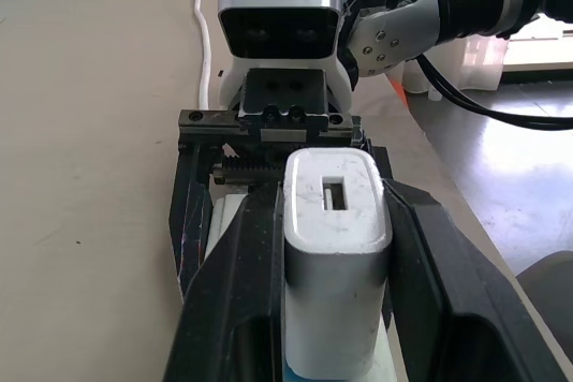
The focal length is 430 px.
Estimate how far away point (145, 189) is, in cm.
23.1
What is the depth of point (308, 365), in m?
0.10
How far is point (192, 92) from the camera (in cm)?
32.5
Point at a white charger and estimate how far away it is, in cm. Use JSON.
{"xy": [335, 275], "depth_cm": 8.4}
